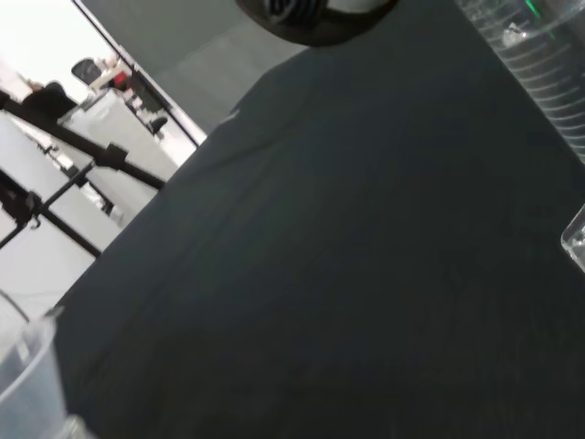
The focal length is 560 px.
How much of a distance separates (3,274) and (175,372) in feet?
6.561

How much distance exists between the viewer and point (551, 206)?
0.295 metres

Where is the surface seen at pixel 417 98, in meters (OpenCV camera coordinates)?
(0.110, -0.111, 0.507)

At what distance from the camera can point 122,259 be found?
66.4cm

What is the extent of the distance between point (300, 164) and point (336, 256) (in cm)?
19.5

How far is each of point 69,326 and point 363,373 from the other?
1.365 feet

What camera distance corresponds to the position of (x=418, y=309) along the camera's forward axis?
295 millimetres

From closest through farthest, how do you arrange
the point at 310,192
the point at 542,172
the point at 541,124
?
the point at 542,172
the point at 541,124
the point at 310,192

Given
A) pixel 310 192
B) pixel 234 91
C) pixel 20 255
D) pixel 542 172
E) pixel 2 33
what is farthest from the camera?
pixel 2 33

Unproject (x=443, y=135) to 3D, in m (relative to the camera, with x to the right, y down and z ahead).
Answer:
(0.112, -0.064, 0.423)

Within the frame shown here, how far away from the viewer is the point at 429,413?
24.2cm

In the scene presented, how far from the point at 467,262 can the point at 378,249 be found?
71mm

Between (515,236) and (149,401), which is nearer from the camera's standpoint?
(515,236)

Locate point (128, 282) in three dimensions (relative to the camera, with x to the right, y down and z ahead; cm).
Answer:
(-17.6, 6.5, 59.1)

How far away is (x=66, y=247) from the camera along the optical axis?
2.442 metres

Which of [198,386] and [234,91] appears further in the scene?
[234,91]

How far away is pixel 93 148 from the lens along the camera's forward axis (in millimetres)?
893

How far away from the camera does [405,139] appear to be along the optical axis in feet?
1.500

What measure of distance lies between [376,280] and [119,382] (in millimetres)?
225

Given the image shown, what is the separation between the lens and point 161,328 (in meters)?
0.459

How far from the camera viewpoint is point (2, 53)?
2.749 meters

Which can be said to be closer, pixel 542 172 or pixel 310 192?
pixel 542 172

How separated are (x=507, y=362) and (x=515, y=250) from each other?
2.72 inches
